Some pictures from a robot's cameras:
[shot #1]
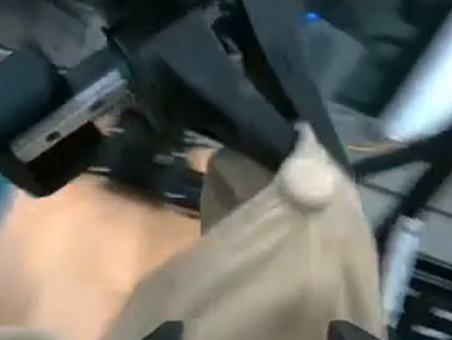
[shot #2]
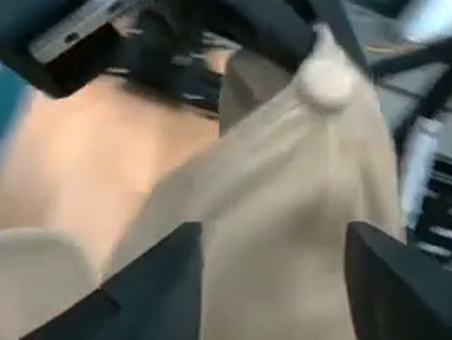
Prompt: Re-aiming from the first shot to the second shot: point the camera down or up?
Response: Down

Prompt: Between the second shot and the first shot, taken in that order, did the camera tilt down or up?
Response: Up

